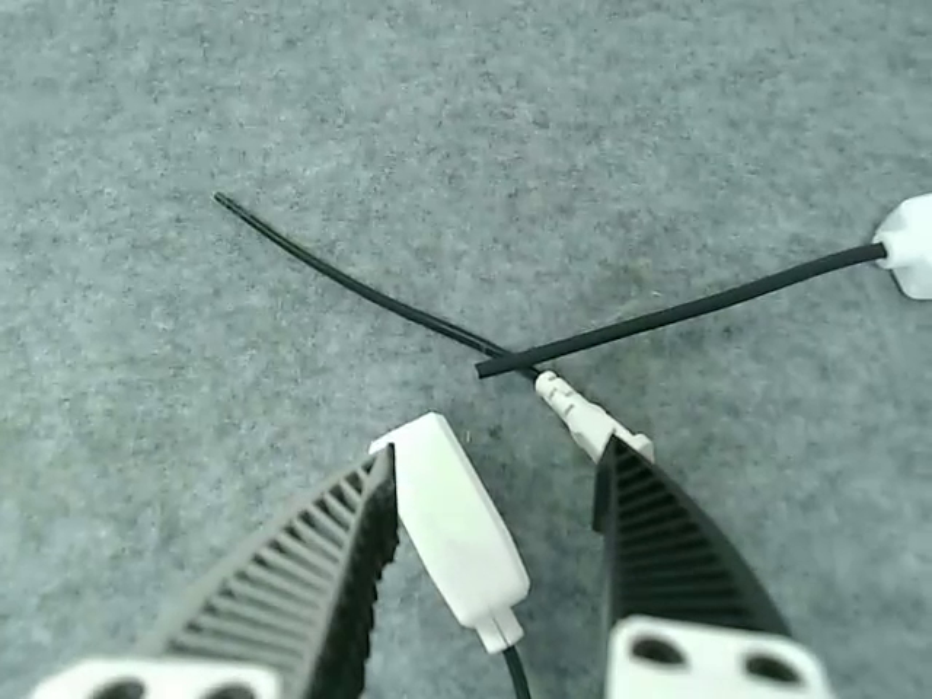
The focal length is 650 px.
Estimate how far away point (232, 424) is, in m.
0.196
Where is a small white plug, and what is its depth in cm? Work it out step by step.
Location: (583, 420)
Opposite edges: (578, 443), (602, 409)
Apparent span = √((602 - 578)² + (443 - 409)²) = 42 px
True span ≈ 1.2 cm
Distance = focal length · true span / apparent span = 650 · 1.2 / 42 = 18.6 cm
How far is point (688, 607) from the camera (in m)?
0.084
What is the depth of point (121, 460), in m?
0.192
